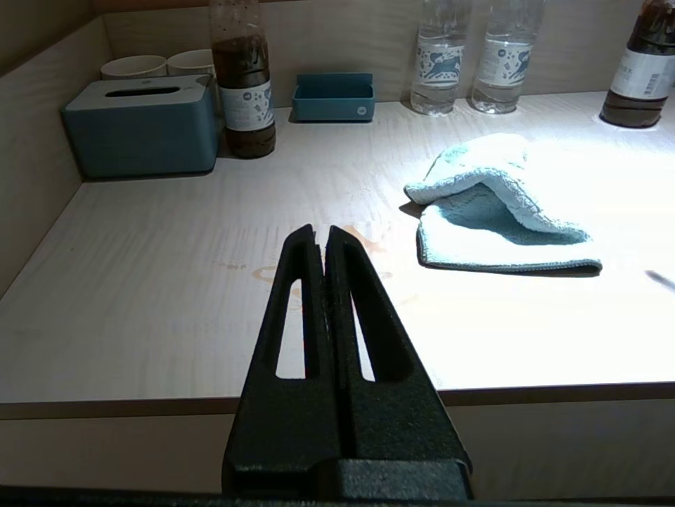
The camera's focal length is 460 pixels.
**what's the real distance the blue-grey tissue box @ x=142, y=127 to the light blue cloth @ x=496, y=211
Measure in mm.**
Around 383 millimeters.

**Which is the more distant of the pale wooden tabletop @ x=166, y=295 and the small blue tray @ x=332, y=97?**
The small blue tray lies farther out.

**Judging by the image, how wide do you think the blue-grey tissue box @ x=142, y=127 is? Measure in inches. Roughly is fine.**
7 inches wide.

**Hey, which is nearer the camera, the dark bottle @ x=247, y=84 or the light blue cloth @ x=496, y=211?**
The light blue cloth is the nearer one.

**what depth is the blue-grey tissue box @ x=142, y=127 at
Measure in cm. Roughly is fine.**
The blue-grey tissue box @ x=142, y=127 sits about 52 centimeters away.

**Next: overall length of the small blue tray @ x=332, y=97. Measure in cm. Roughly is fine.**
It's about 12 centimeters long.

